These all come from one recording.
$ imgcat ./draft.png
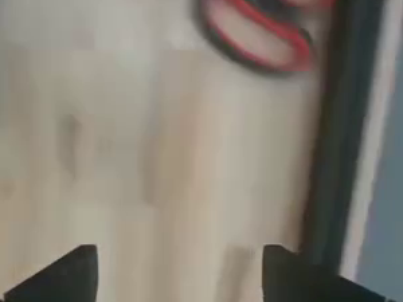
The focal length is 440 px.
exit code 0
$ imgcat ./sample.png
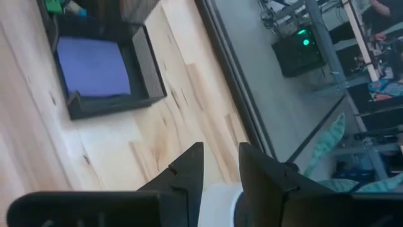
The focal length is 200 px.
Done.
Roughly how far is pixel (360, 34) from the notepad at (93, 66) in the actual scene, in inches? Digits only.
107.1
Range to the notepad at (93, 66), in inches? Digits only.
10.0
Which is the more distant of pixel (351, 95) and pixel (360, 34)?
pixel (351, 95)
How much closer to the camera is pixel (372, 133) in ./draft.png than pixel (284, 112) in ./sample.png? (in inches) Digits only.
84.5
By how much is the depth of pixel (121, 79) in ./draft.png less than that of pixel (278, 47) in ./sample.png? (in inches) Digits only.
92.5
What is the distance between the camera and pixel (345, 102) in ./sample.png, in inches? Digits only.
163.8
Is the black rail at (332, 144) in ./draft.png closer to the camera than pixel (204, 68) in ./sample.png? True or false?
true
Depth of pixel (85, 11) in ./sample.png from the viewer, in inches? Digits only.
10.3
